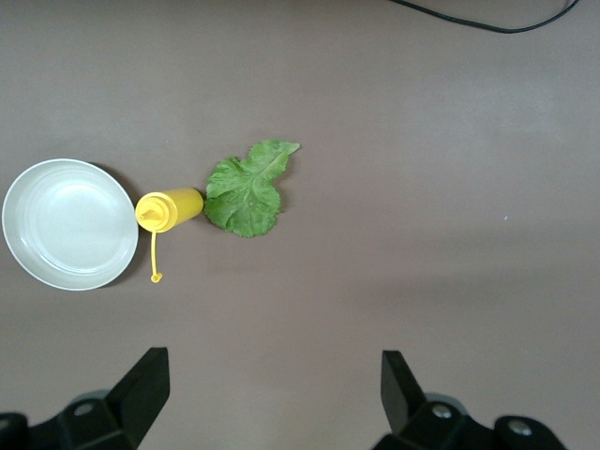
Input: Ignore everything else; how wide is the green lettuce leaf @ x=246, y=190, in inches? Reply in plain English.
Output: The green lettuce leaf @ x=246, y=190 has a width of 4.0 inches.
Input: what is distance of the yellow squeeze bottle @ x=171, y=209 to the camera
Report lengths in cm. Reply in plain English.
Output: In camera coordinates, the yellow squeeze bottle @ x=171, y=209 has a depth of 41.5 centimeters.
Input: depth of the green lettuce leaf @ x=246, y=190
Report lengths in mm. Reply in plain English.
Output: In camera coordinates, the green lettuce leaf @ x=246, y=190 has a depth of 534 millimeters.
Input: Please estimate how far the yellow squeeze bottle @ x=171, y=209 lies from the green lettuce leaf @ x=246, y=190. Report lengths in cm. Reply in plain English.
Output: The vector from the yellow squeeze bottle @ x=171, y=209 to the green lettuce leaf @ x=246, y=190 has a length of 14.1 centimeters.
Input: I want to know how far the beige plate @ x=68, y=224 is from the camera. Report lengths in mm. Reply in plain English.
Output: The camera is separated from the beige plate @ x=68, y=224 by 550 millimeters.
